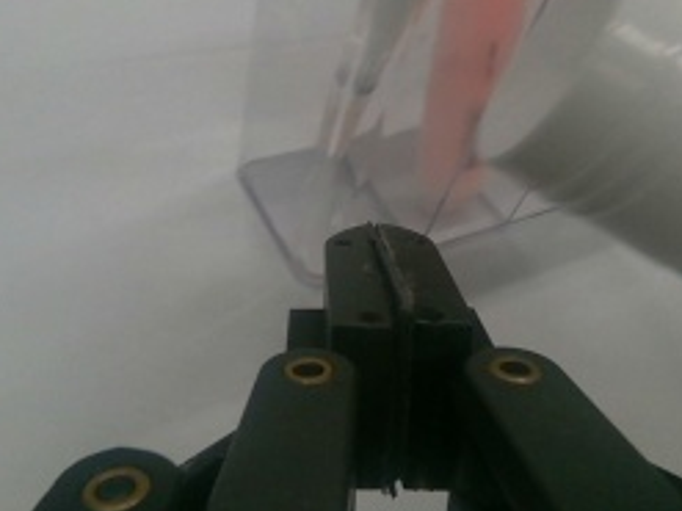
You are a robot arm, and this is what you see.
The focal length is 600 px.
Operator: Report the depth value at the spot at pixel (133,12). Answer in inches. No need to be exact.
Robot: 11 in
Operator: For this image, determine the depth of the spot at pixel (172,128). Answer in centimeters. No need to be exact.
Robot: 22 cm
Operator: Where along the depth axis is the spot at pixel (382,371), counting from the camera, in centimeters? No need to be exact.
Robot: 8 cm
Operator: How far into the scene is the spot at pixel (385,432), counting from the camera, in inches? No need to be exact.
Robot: 3 in
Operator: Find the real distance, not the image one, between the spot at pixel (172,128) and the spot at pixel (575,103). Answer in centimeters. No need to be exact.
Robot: 19 cm
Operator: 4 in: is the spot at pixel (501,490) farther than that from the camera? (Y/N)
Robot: N
